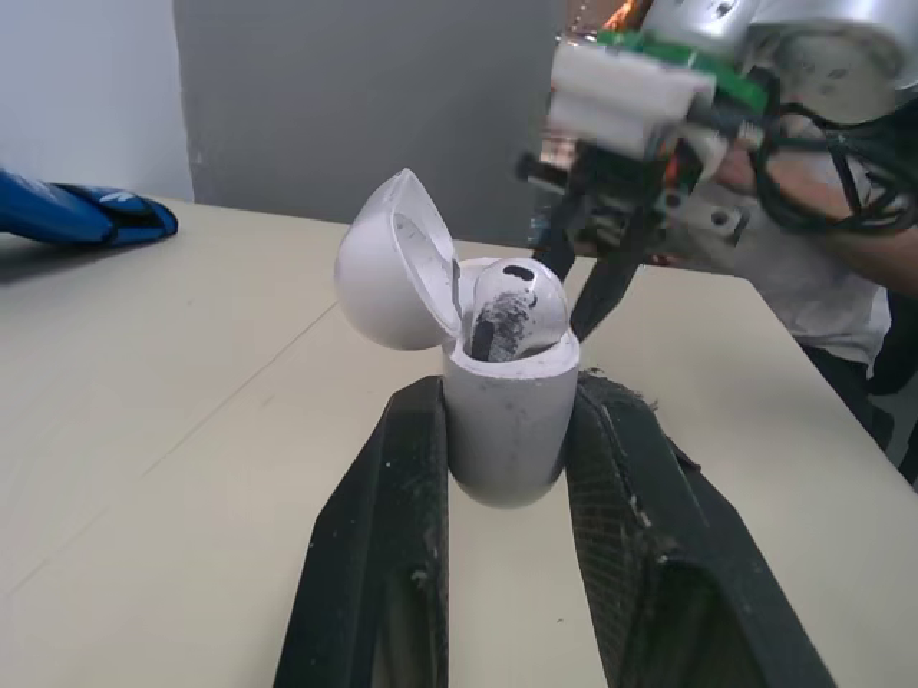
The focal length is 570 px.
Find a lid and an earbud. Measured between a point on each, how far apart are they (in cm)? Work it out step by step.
Lid: pixel (396, 268), depth ≈ 7.1 cm
Earbud: pixel (521, 316), depth ≈ 7.9 cm
Difference across the image ≈ 1.7 cm
Depth difference = 7.9 − 7.1 = 0.8 cm
Distance = √(difference across the image² + depth difference²) = √(1.7² + 0.8²) = 1.9 cm
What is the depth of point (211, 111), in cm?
79.7
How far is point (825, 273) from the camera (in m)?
0.87
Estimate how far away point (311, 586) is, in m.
0.06
